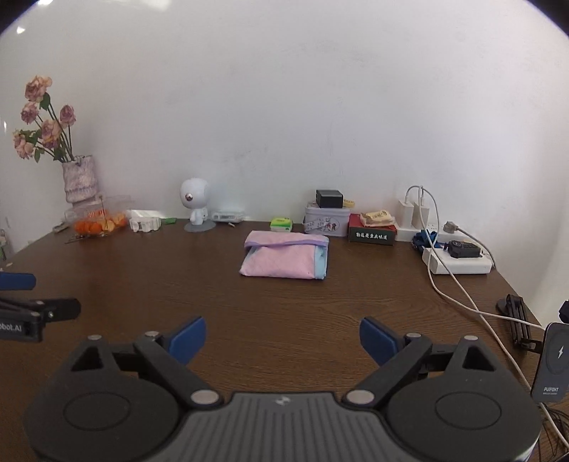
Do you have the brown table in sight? Yes
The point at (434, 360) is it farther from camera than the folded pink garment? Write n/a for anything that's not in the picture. No
